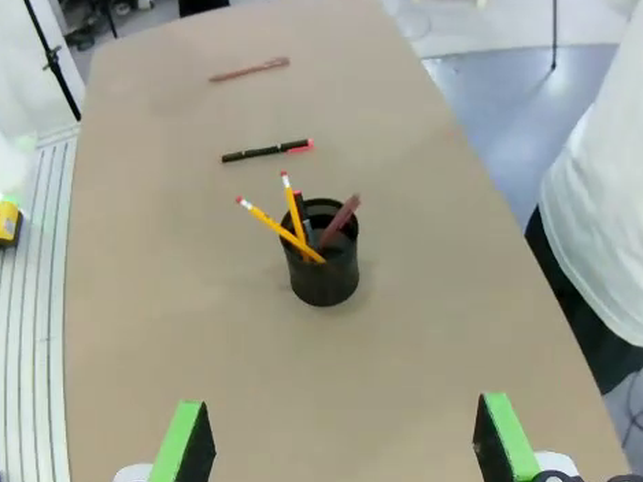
Question: From where this photo was taken, how far away is the reddish-brown pen at [250, 69] (centimeters)?
Answer: 83.5 centimeters

Question: how much further is the surface at [575, 40] than the surface at [501, 369] from the cam
I need it in centimeters.
Answer: 188.7 centimeters

Question: Estimate depth: the surface at [278, 288]. I need it in centimeters.
Answer: 59.1 centimeters

Question: Give the depth of the surface at [148, 125] relative to the camera. I need it in centimeters.
Answer: 77.6 centimeters

Question: Pick the nearer of the surface at [305, 192] and the surface at [368, 456].
Answer: The surface at [368, 456]

Question: How far does the camera sit from the surface at [240, 326] (centimeters)?
Answer: 56.5 centimeters

